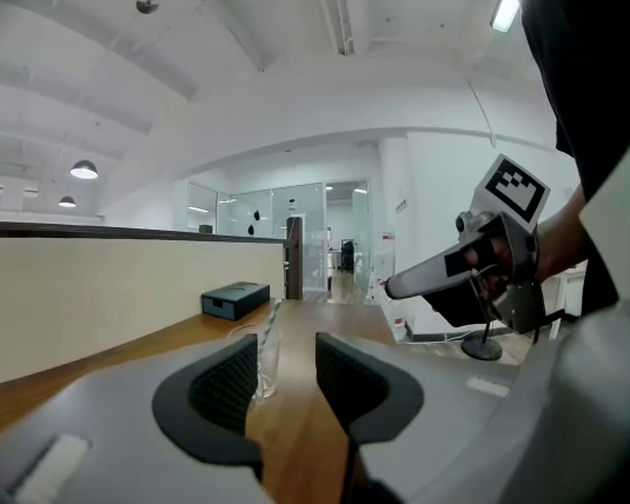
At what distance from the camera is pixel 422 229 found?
155.9 centimetres

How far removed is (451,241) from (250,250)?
1748 mm

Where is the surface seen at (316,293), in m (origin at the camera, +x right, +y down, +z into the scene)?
(0.031, 0.852, 3.568)

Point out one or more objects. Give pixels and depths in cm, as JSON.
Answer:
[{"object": "cup", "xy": [263, 363], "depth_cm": 21.4}]

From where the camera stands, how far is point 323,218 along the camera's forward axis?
3745 mm

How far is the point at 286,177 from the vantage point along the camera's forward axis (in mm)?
3767

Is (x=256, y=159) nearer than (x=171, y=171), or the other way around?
(x=171, y=171)

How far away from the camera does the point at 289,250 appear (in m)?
1.70

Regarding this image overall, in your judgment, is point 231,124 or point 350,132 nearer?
point 350,132

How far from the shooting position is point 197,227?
319.2 cm

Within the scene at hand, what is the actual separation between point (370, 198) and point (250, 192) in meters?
2.76

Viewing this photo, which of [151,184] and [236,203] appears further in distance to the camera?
[236,203]

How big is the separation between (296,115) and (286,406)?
235.6 cm

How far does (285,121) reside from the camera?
69.42 inches

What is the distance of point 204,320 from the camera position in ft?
1.53

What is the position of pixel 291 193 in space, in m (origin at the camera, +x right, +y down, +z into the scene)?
(-0.517, -1.320, 3.862)

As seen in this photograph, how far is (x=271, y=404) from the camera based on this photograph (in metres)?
0.21

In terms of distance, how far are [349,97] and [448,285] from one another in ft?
7.55
